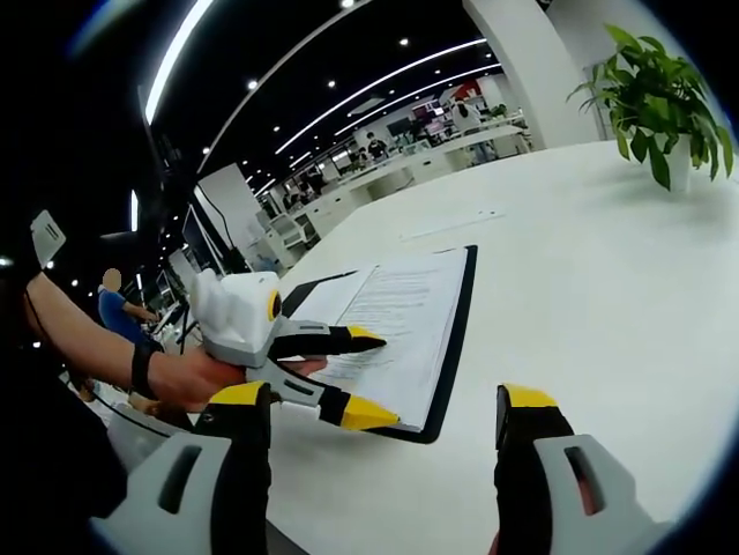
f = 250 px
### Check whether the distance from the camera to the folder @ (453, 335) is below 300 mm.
Yes.

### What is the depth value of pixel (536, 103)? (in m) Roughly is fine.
Roughly 1.53 m from the viewpoint.

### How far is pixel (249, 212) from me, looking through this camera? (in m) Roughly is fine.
Approximately 4.22 m.

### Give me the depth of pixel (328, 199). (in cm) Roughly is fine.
282 cm, roughly.

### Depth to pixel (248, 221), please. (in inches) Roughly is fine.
It's about 164 in away.

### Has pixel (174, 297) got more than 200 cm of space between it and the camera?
No.

